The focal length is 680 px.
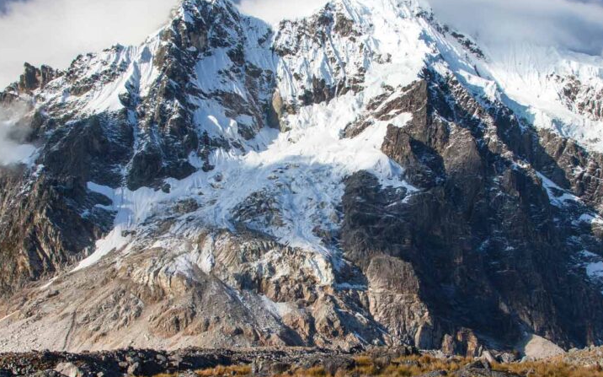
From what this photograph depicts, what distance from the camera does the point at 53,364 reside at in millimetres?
32559

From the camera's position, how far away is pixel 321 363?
30.3 m

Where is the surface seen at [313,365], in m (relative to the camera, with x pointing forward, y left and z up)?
(29.90, -0.55, -7.92)

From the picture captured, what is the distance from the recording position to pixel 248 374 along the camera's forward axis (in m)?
29.3

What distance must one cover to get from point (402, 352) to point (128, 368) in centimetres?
1616

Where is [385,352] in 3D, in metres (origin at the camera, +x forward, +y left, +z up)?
(40.40, -5.06, -9.95)

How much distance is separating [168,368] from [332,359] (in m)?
13.1

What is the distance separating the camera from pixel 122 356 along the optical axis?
43.8m

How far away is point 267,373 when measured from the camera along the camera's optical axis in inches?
1127

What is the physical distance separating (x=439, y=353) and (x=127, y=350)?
2525 centimetres

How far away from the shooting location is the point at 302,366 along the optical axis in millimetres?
29929

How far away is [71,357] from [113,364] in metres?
3.98

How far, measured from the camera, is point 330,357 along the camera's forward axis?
34796 mm

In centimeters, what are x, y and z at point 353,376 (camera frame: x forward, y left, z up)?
(2584, -200, -728)

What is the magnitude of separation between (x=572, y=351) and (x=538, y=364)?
15.4m

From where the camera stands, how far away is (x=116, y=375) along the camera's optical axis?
31.3 m

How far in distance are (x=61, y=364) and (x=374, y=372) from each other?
12868mm

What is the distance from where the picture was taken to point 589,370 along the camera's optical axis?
85.8 ft
